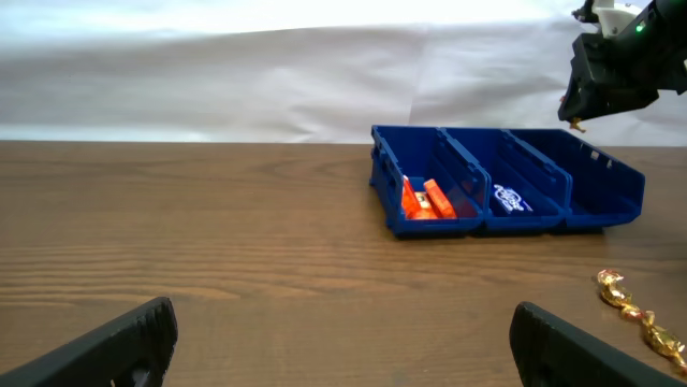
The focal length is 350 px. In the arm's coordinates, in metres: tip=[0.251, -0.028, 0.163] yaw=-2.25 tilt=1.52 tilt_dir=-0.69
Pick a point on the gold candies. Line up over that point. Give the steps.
Gold candies: pixel (639, 312)
Spot straight below the gripper: below the image
Offset right in the image ~ 0.281 m
Offset up in the image ~ 0.174 m
Image right, in the arm's axes = (cos(yaw), sin(yaw)) = (cos(-2.25), sin(-2.25)) = (-0.628, -0.778)
Image up, in the arm's axes = (-sin(yaw), cos(yaw)) = (0.778, -0.628)
Move = offset right * image right + offset up * image up = 0.281 * (-0.628, -0.778) + 0.174 * (0.778, -0.628) = (-0.041, -0.328) m
Goal = tip + move = (0.251, -0.028) + (-0.041, -0.328) = (0.210, -0.356) m
Length of the move = sqrt((-0.041)**2 + (-0.328)**2) = 0.331 m
Lined up already (within 0.02 m)? 0.331 >= 0.02, so no
